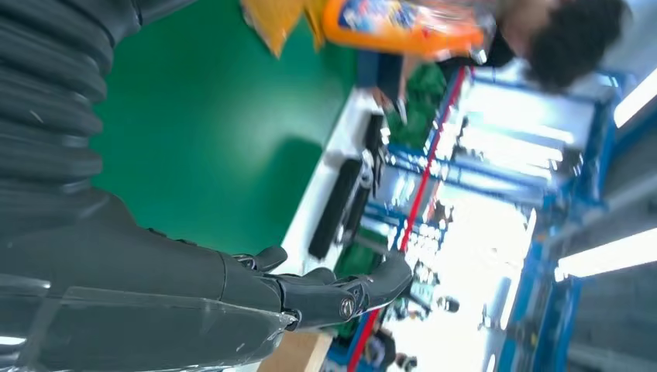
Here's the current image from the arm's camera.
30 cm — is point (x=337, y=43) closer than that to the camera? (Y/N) N
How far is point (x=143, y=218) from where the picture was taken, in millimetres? Point (x=143, y=218) is at a depth of 412 mm.
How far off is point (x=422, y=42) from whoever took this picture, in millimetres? The camera sees point (x=422, y=42) at a depth of 566 mm.
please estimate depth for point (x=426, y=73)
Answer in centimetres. From where the picture was taken, point (x=426, y=73) is about 291.1 cm away.
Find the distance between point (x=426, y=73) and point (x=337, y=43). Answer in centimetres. The real-world distance between point (x=426, y=73) and point (x=337, y=43) is approximately 246.5 cm.
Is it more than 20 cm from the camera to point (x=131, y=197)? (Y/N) Y
